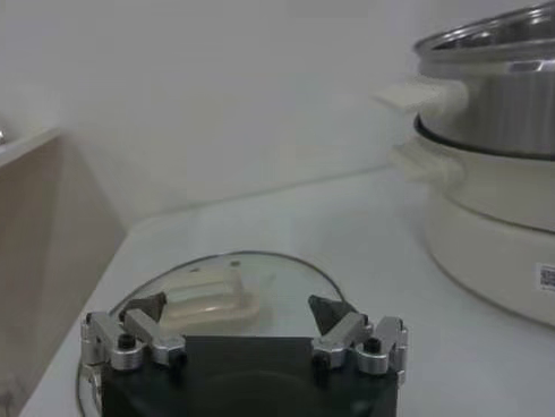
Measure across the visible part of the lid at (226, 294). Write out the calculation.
Real size ≈ 25.6 cm
Edge pixels: (130, 294), (341, 294)
Size in pixels = 341 - 130 = 211 px
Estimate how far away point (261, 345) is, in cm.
15.3
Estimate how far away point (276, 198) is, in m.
0.64
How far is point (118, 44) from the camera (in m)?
0.59
